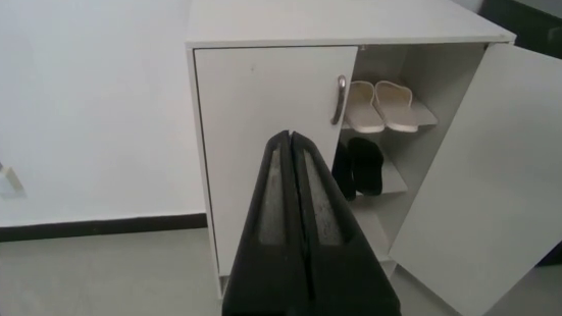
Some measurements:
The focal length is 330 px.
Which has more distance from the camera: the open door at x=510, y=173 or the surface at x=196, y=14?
the open door at x=510, y=173
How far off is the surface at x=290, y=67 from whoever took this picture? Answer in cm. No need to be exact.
approx. 50 cm
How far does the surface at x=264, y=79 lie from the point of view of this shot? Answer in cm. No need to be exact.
approx. 50 cm
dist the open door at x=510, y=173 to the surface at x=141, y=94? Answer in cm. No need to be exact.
approx. 78 cm
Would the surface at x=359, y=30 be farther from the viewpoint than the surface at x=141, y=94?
no
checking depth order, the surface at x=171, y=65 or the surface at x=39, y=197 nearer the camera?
the surface at x=171, y=65
